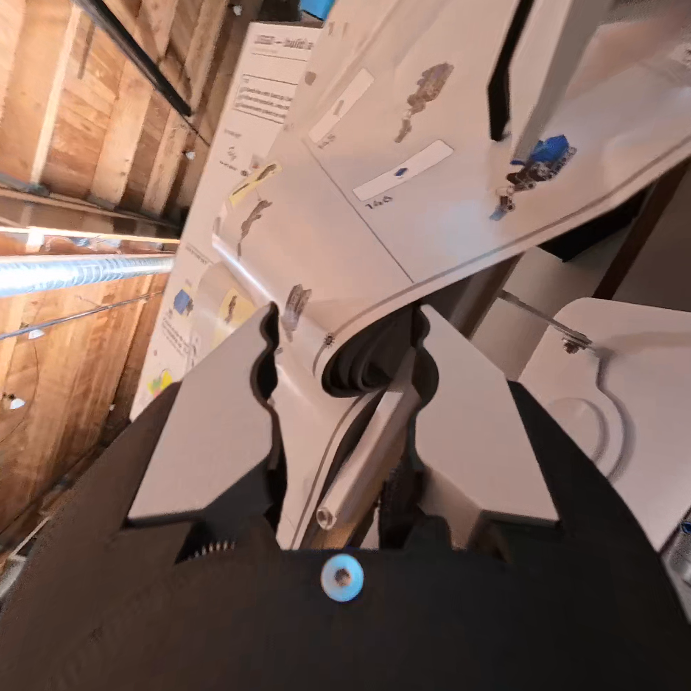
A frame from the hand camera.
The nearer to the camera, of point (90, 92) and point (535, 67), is point (535, 67).
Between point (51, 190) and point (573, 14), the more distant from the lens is point (51, 190).
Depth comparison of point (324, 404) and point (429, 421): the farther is point (324, 404).
